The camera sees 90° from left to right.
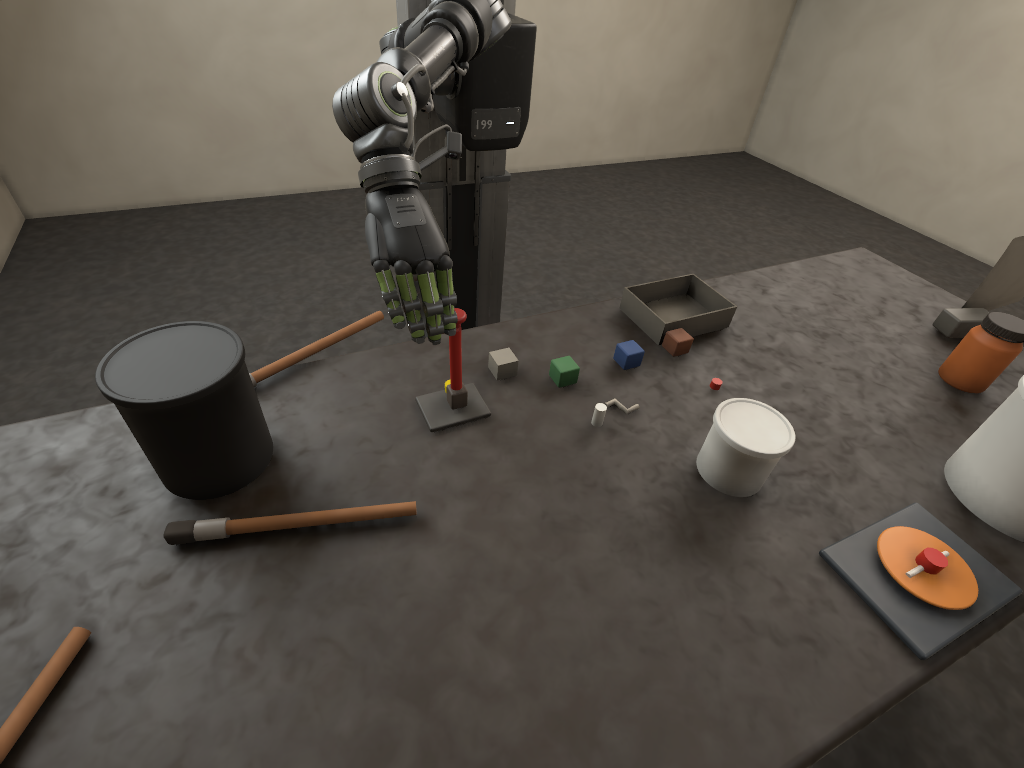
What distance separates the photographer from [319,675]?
1.541 ft

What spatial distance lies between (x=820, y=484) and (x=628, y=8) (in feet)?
11.701

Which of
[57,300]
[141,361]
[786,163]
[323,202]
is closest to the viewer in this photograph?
[141,361]

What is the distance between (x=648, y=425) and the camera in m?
0.740

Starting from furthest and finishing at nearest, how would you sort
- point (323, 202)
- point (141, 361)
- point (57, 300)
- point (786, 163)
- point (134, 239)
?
point (786, 163) > point (323, 202) > point (134, 239) > point (57, 300) > point (141, 361)

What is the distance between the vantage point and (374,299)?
7.585ft

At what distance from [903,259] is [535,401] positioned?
3287 mm

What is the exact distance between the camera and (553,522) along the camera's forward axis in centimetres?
60.8

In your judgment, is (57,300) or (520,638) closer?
(520,638)

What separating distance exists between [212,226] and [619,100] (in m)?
2.734

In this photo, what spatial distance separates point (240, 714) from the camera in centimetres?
44.3

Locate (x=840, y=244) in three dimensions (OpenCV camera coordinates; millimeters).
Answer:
(1981, -841, 3118)

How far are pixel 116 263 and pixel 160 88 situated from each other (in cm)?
90.4

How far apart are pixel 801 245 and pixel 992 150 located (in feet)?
3.689

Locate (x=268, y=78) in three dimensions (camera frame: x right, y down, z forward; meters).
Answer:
(-1.260, -1.581, 2.676)

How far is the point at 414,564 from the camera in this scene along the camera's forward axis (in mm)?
556

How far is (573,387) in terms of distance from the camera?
78.9 cm

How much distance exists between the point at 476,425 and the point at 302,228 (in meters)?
2.475

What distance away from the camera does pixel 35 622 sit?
1.592ft

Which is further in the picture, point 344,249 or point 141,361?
point 344,249

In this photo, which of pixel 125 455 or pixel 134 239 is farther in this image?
pixel 134 239

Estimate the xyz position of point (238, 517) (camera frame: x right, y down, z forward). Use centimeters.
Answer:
(-30.8, 15.0, 58.3)

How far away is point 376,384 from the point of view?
2.500 ft
